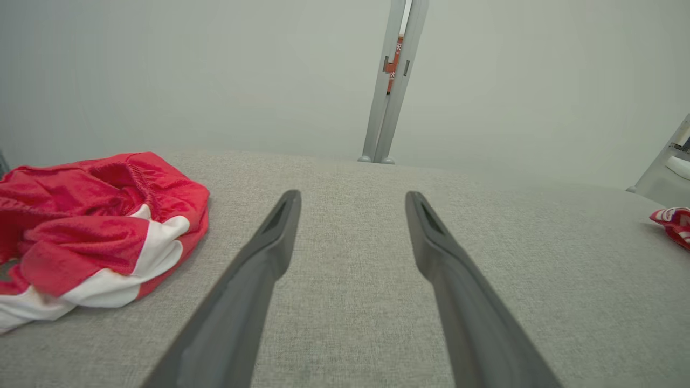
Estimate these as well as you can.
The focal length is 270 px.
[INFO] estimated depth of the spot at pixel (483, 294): 6.3cm
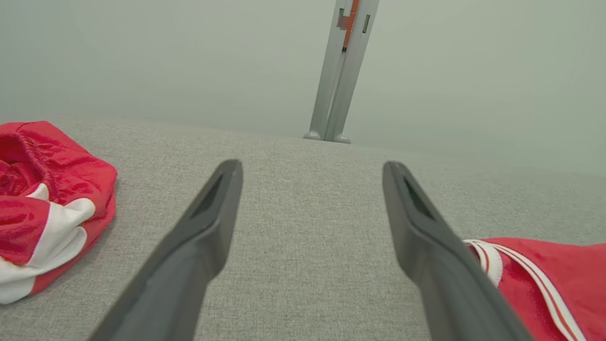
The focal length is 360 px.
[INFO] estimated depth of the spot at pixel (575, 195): 46.9cm
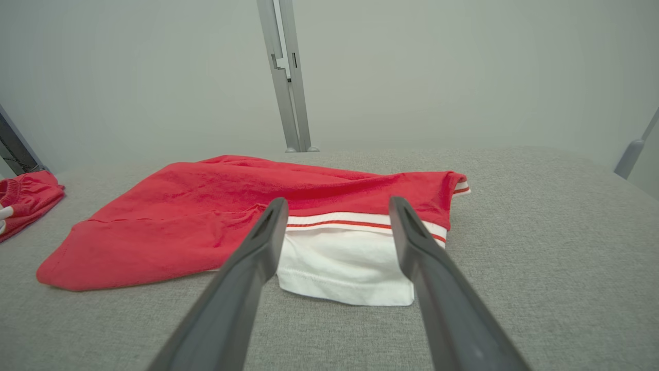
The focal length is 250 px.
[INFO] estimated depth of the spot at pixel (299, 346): 18.7cm
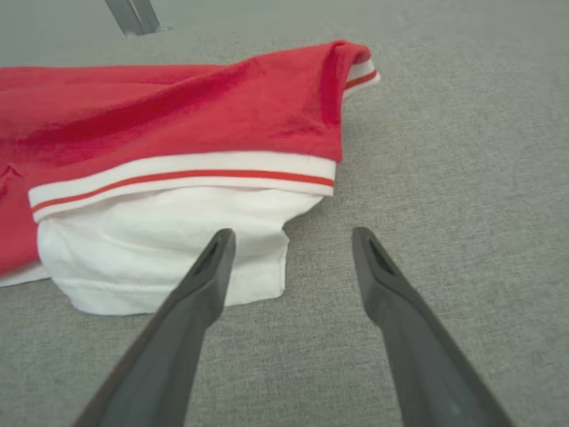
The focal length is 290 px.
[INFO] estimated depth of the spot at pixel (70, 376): 14.0cm
